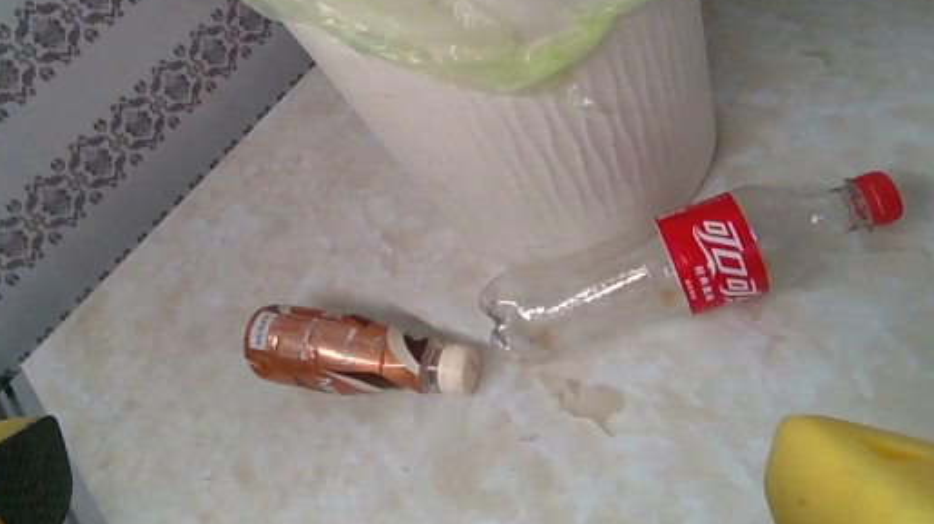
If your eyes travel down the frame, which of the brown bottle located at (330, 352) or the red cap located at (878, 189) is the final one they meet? the brown bottle
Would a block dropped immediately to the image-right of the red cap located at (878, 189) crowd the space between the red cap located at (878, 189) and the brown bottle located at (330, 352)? no
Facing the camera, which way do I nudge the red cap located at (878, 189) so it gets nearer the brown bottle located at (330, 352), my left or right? right
